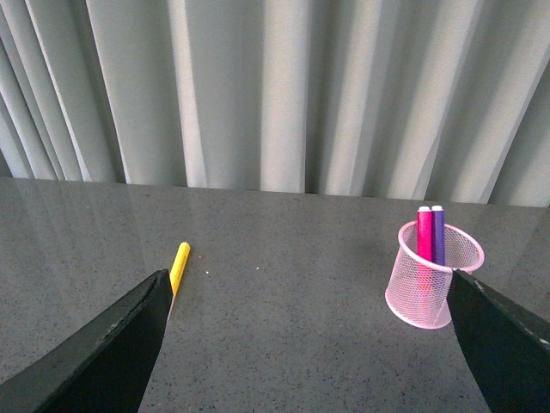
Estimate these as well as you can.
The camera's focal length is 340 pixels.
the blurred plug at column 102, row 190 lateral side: can't see any blurred plug
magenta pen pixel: column 423, row 233
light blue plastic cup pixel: not found
